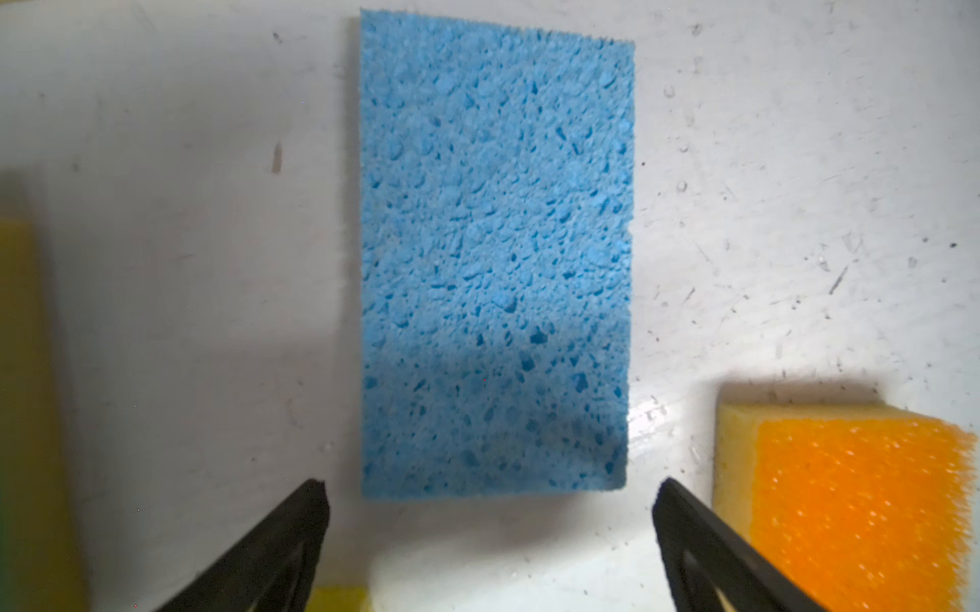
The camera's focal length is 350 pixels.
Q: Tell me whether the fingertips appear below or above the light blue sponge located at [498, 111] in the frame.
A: Below
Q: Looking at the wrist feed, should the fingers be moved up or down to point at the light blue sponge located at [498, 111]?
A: Up
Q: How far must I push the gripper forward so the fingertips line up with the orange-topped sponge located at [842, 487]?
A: About 0.5 centimetres
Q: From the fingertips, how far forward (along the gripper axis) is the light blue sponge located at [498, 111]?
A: About 4.3 centimetres
